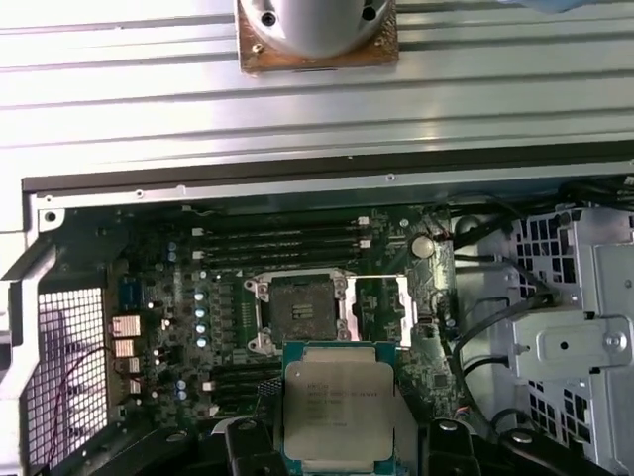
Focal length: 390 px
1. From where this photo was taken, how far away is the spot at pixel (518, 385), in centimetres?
The depth is 37.2 cm.
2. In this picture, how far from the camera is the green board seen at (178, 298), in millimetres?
Somewhere near 359 mm.
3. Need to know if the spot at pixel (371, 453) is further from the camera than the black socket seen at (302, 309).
no
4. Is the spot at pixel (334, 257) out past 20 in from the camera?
no
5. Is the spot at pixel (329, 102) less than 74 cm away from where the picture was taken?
yes
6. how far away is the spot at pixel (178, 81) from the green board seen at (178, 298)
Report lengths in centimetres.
It's about 21.5 cm.
